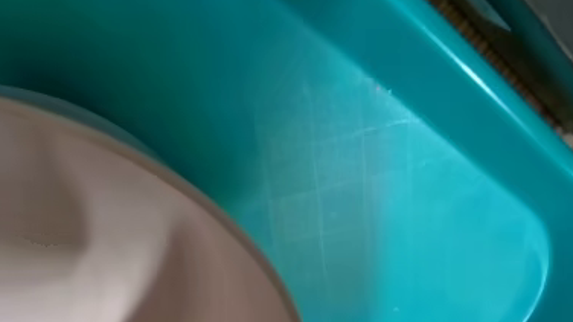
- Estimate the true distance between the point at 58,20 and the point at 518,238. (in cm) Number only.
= 13.7
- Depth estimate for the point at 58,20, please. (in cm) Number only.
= 9.5
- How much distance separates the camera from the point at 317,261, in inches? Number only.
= 5.3
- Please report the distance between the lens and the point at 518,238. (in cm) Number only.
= 15.2
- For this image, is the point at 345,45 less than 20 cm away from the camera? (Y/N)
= Y.
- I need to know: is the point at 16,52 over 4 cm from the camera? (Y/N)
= Y.
